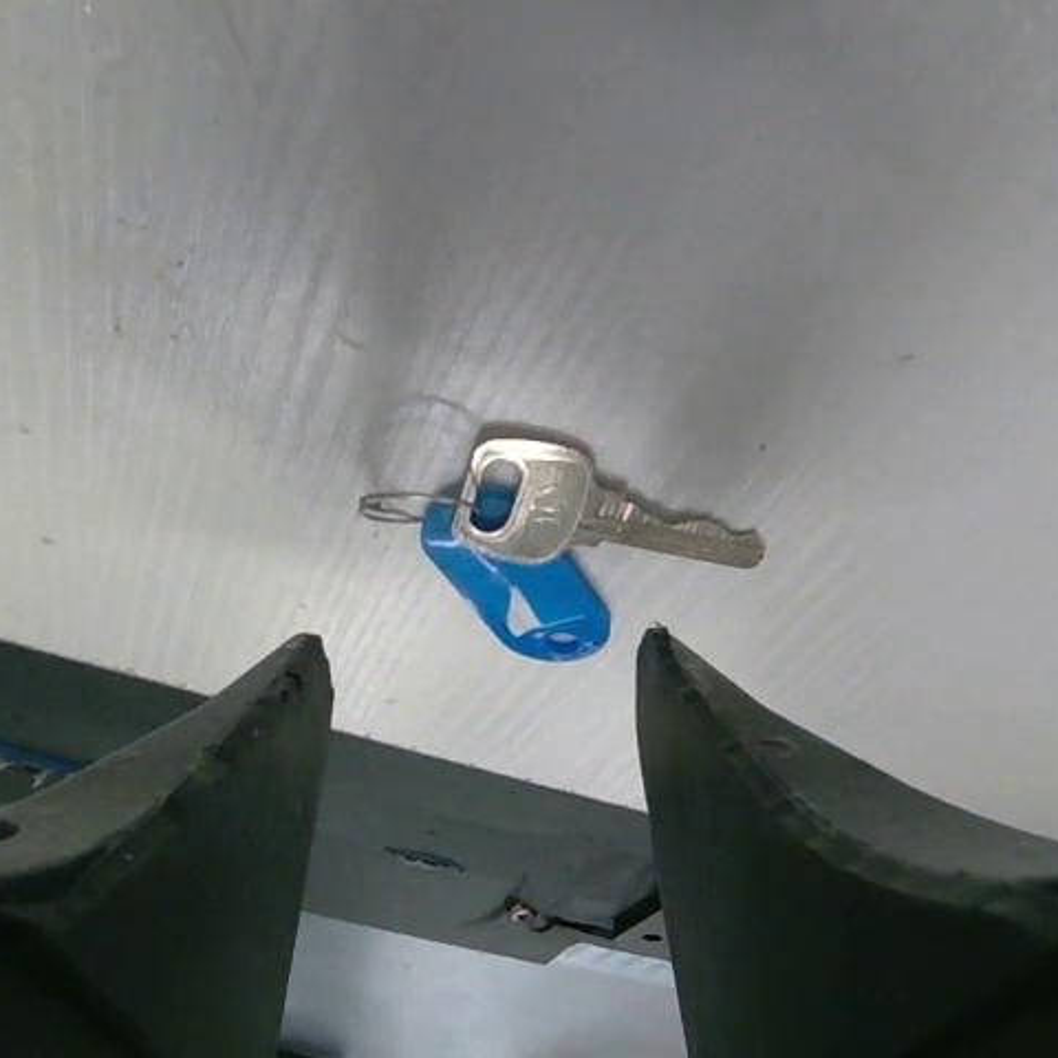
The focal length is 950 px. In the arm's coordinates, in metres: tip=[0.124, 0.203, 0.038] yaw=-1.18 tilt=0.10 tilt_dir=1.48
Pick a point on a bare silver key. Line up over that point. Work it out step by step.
Bare silver key: at (567, 512)
Going straight down, the gripper lands at: (492, 552)
Error right in the image: about 0.012 m
Error up in the image: about 0.009 m
Image right, in the arm's axes = (cos(yaw), sin(yaw)) = (cos(-1.18), sin(-1.18)) = (0.381, -0.925)
Image up, in the arm's axes = (-sin(yaw), cos(yaw)) = (0.925, 0.381)
Move = error right * image right + error up * image up = 0.012 * (0.381, -0.925) + 0.009 * (0.925, 0.381) = (0.013, -0.008) m
Target = tip + move = (0.124, 0.203) + (0.013, -0.008) = (0.137, 0.195) m
Distance to move = sqrt(0.013^2 + (-0.008)^2) = 0.015 m
Already lined up (within 0.02 m)? 0.015 < 0.02, so yes
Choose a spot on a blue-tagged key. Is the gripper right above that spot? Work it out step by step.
Blue-tagged key: at (567, 633)
Going straight down, the gripper lands at: (492, 552)
Error right in the image: about 0.014 m
Error up in the image: about -0.023 m
Image right, in the arm's axes = (cos(yaw), sin(yaw)) = (cos(-1.18), sin(-1.18)) = (0.381, -0.925)
Image up, in the arm's axes = (-sin(yaw), cos(yaw)) = (0.925, 0.381)
Move = error right * image right + error up * image up = 0.014 * (0.381, -0.925) + (-0.023) * (0.925, 0.381) = (-0.016, -0.022) m
Target = tip + move = (0.124, 0.203) + (-0.016, -0.022) = (0.108, 0.181) m
Distance to move = sqrt((-0.016)^2 + (-0.022)^2) = 0.027 m
Lined up (within 0.02 m)? 0.027 >= 0.02, so no
